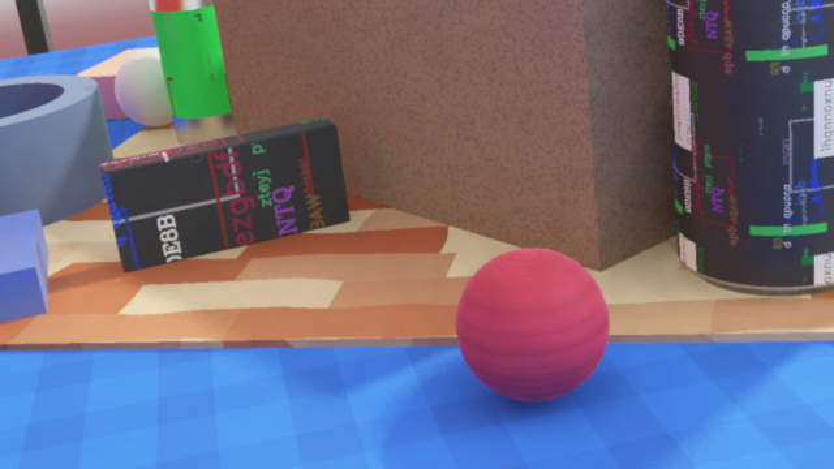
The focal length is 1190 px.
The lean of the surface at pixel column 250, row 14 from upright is 0°.
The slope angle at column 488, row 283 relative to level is 37°.
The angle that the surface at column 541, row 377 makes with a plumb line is 16°.
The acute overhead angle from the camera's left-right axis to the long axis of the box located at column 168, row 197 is 19°.
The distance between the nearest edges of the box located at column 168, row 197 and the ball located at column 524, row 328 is 5.6 inches.
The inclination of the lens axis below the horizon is 21°.
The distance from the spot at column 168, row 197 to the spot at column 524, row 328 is 7.6 inches.
